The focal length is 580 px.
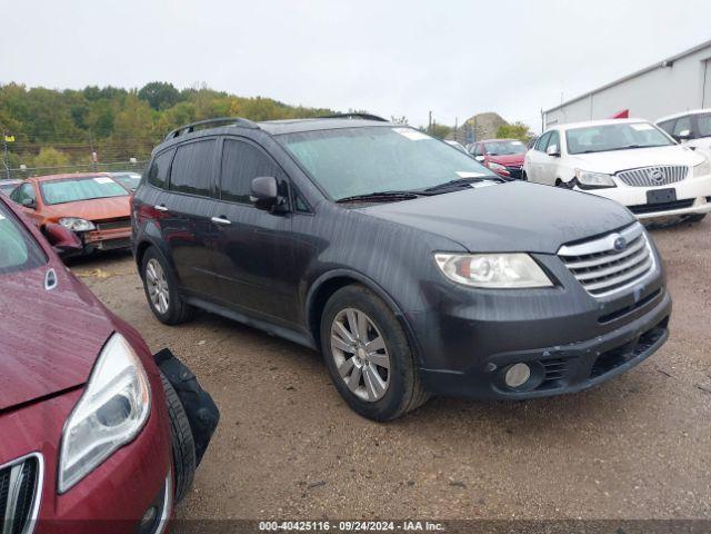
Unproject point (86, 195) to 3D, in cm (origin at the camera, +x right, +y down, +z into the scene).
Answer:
(-444, -118, 960)

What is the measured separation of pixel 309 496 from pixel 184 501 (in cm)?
58

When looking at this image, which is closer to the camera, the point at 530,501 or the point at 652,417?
the point at 530,501

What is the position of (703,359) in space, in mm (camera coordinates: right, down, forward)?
(2204, 587, 3684)

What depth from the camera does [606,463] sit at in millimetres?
2705

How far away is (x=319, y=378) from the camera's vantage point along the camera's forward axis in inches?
151

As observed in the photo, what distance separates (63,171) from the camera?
35875mm

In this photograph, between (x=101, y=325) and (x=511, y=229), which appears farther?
(x=511, y=229)

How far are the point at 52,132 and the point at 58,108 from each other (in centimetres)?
1368

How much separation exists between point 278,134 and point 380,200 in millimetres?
962

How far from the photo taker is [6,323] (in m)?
1.98

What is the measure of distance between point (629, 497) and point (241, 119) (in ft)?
11.0

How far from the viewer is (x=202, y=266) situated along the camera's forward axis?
4.41 meters

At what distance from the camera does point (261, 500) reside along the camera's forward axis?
2.62 m

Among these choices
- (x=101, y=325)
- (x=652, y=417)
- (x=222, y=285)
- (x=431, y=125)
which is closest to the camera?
(x=101, y=325)

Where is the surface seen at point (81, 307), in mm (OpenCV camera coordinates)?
(-1026, 152, 2182)

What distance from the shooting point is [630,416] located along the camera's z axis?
309 centimetres

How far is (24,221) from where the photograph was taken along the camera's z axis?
2.79 m

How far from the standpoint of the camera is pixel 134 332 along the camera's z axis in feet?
7.79

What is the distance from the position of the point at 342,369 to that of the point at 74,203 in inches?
299

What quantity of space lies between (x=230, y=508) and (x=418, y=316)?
3.96 ft

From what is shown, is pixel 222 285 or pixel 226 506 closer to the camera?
pixel 226 506

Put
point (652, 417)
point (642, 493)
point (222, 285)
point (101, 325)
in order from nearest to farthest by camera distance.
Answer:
point (101, 325) < point (642, 493) < point (652, 417) < point (222, 285)
